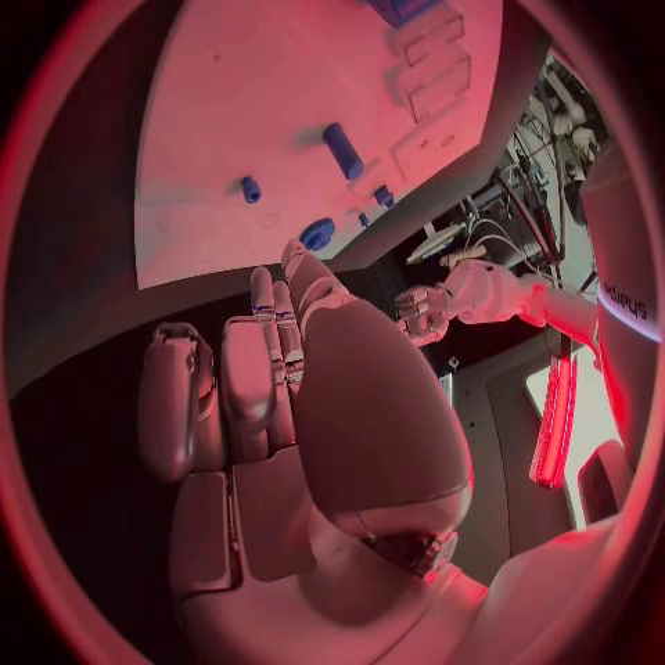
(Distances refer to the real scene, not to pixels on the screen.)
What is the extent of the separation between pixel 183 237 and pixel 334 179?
0.551 ft

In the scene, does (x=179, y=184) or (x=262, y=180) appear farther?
(x=262, y=180)

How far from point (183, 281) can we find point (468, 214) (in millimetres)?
1700

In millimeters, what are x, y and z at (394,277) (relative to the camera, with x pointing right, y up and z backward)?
(798, 517, -2114)

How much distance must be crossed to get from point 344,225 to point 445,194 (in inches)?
13.85

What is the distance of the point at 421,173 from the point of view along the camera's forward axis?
245mm

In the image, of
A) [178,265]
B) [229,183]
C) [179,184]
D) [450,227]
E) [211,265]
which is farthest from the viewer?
[450,227]

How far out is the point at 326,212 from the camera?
247mm

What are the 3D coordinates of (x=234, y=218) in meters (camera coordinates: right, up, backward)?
(-0.092, 0.090, -0.158)

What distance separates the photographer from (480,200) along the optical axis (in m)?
0.94

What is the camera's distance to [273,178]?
0.468 feet

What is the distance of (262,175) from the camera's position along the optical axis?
132 mm

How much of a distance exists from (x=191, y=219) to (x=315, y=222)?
0.17 metres

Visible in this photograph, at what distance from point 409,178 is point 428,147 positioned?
65 millimetres

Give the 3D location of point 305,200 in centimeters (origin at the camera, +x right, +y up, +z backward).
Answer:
(-2.6, 12.4, -19.8)

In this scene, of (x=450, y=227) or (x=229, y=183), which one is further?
(x=450, y=227)

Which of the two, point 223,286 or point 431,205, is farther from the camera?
point 431,205

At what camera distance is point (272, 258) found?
0.28 metres

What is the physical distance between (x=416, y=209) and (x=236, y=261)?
0.45m

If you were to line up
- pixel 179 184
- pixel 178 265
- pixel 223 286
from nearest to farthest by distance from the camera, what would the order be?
pixel 179 184, pixel 178 265, pixel 223 286

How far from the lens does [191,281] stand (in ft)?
0.65

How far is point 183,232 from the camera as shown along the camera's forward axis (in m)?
0.13

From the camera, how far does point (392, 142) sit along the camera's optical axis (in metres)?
0.16
